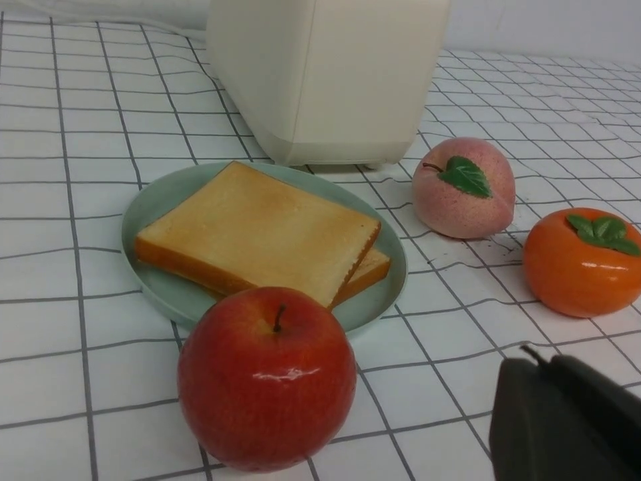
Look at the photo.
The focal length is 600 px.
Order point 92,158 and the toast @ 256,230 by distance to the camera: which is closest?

The toast @ 256,230.

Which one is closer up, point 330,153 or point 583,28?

point 330,153

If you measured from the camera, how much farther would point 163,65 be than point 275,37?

My estimate is 192 mm.

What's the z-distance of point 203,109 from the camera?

Point 203,109 sits about 572 mm away.

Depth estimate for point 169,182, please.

Estimated at 426 mm.

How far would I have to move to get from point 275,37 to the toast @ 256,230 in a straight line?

Best guess: 161 mm.

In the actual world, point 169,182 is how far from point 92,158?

That's roughly 81 mm.

